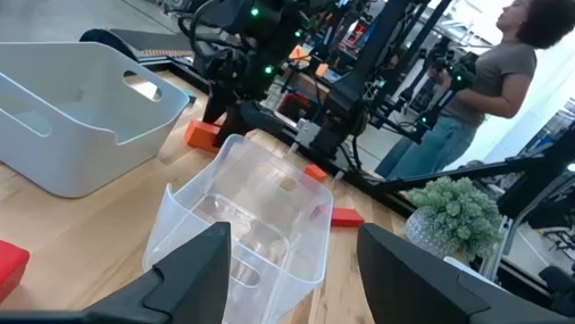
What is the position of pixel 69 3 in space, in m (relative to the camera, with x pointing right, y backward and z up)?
(-1.985, -3.280, 1.440)

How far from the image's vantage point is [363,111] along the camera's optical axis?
743mm

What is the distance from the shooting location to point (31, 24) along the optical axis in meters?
2.565

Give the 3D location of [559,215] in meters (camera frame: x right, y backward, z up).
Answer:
(2.082, -2.895, -0.412)

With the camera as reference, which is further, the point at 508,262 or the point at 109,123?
the point at 508,262

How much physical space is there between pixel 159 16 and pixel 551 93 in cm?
395.1

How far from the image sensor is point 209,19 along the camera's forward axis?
465 millimetres

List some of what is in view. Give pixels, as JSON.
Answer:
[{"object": "person", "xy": [492, 77]}]

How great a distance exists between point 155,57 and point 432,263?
77.2cm

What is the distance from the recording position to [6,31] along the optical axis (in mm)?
2342

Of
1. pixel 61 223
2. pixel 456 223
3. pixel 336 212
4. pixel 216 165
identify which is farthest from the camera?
pixel 456 223

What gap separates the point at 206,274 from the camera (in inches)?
2.85

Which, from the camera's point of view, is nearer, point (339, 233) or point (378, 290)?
point (378, 290)

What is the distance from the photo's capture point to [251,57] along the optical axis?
47.5 centimetres

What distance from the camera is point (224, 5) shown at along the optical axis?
456 millimetres

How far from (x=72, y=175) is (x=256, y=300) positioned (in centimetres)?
18.6

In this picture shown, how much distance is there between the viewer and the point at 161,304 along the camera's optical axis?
0.059 metres

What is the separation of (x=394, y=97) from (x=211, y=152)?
0.383 meters
